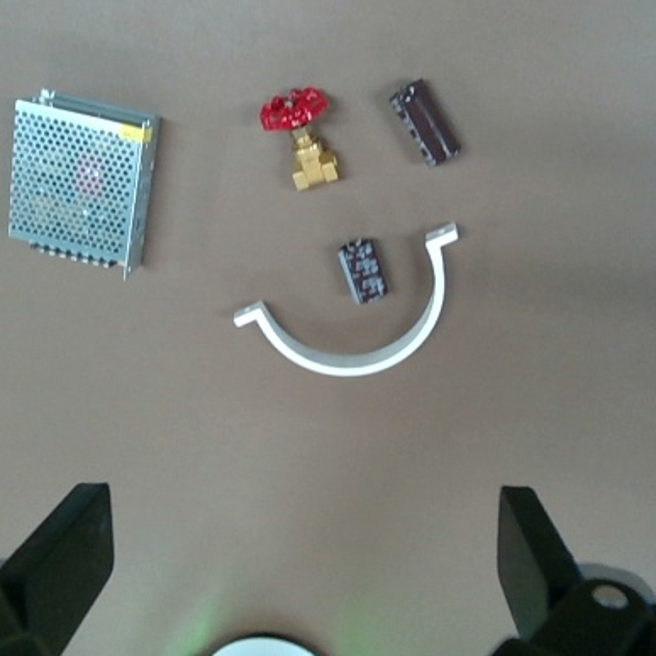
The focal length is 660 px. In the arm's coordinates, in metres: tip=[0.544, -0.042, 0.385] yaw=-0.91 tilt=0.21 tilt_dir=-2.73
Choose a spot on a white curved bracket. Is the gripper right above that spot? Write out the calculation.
White curved bracket: pixel (328, 363)
Where the gripper would land: (357, 213)
Offset right in the image: about -0.027 m
Offset up in the image: about -0.130 m
Image right, in the arm's axes = (cos(yaw), sin(yaw)) = (cos(-0.91), sin(-0.91)) = (0.614, -0.790)
Image up, in the arm's axes = (-sin(yaw), cos(yaw)) = (0.790, 0.614)
Move = offset right * image right + offset up * image up = -0.027 * (0.614, -0.790) + (-0.130) * (0.790, 0.614) = (-0.119, -0.058) m
Goal = tip + move = (0.544, -0.042) + (-0.119, -0.058) = (0.425, -0.100) m
Distance to move = sqrt((-0.119)^2 + (-0.058)^2) = 0.132 m
Lined up (within 0.02 m)? 0.132 >= 0.02, so no
